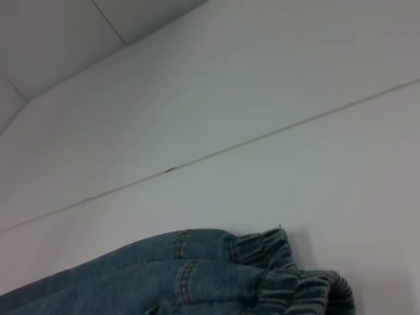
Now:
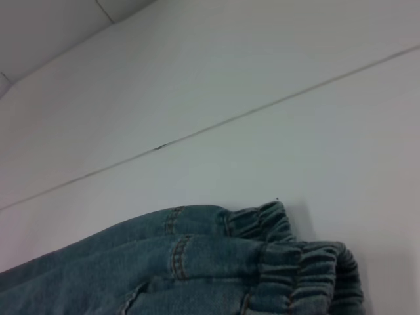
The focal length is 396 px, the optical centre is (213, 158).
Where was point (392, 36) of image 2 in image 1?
[391, 68]
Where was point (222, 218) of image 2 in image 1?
[228, 242]
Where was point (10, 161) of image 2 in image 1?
[25, 178]
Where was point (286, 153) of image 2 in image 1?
[289, 180]
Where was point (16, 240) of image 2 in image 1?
[31, 257]
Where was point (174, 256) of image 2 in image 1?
[181, 282]
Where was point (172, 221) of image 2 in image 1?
[180, 244]
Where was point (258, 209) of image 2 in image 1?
[262, 235]
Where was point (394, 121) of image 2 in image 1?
[391, 152]
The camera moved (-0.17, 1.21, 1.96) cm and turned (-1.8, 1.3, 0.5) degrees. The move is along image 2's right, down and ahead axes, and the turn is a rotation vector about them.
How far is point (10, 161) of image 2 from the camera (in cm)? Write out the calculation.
In image 1: (25, 178)
Lens distortion: small
Corrected for the turn = (25, 178) rotated by (1.8, -1.3, -0.5) degrees = (14, 167)
Disparity in y = 167 - 161 = 6 px, too small to triangulate
Depth ≈ 70.4 cm
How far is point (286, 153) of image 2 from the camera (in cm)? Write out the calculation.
In image 1: (289, 180)
Lens distortion: small
Corrected for the turn = (289, 180) rotated by (1.8, -1.3, -0.5) degrees = (280, 167)
Disparity in y = 167 - 153 = 14 px
Pixels from centre = 167 - 158 = 9 px
Depth = (focal length × move down - pixels from centre × move ahead) / disparity = (396 × 1.21 - 9 × 1.96) / 14 = (479.16 - 17.64) / 14 = 461.52 / 14 = 33.0 cm
